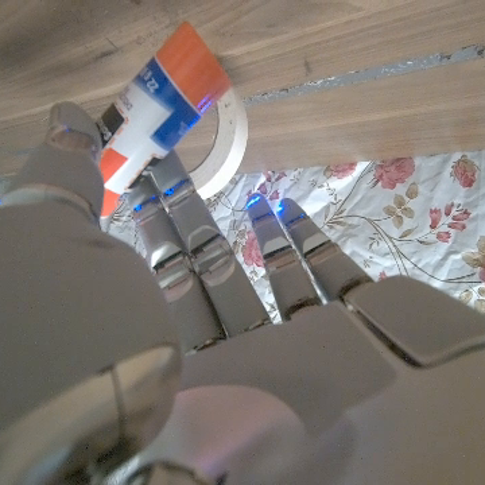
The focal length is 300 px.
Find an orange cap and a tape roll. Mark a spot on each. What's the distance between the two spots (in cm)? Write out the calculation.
Orange cap: pixel (187, 59), depth ≈ 10.9 cm
Tape roll: pixel (210, 175), depth ≈ 25.4 cm
Difference across the image ≈ 1.1 cm
Depth difference = 25.4 - 10.9 = 14.5 cm
Total distance = √(difference across the image² + depth difference²) = √(1.1² + 14.5²) = 14.5 cm
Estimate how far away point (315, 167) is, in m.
0.56
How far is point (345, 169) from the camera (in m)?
0.54
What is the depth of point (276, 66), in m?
0.27
